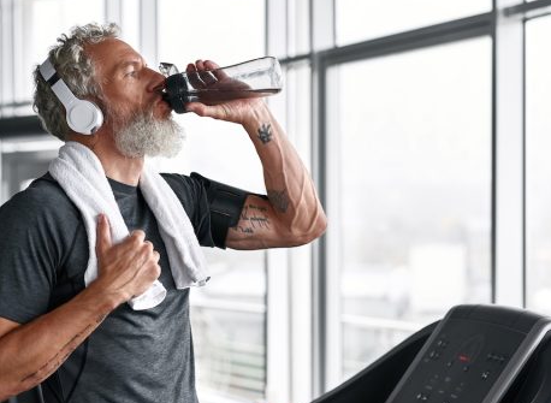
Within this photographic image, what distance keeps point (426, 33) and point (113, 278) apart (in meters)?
2.31

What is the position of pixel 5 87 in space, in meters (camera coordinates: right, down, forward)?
(-1.82, -0.77, 5.57)

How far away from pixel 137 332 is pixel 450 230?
28.5 ft

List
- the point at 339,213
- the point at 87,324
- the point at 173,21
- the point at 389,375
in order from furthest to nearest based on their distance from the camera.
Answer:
the point at 173,21 > the point at 339,213 > the point at 389,375 > the point at 87,324

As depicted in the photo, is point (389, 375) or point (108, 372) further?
point (389, 375)

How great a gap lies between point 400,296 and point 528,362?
691 centimetres

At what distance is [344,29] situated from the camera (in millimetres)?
3765

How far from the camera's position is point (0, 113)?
219 inches

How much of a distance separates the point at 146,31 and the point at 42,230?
362cm

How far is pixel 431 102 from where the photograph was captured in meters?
6.90

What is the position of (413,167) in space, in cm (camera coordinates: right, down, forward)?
(142, -35, 866)

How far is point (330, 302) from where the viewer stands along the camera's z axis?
12.5ft

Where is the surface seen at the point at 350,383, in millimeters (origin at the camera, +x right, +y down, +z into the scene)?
(163, 395, 1800)

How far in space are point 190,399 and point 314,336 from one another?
250 centimetres

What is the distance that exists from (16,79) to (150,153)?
446cm

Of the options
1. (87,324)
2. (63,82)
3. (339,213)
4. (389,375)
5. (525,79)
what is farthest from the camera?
(339,213)

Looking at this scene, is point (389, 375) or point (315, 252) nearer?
point (389, 375)

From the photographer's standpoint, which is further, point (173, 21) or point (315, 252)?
point (173, 21)

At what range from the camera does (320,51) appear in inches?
148

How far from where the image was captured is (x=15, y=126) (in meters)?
3.97

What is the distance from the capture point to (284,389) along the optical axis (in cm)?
405

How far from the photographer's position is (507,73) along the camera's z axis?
113 inches

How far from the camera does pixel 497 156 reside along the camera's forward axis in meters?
2.88
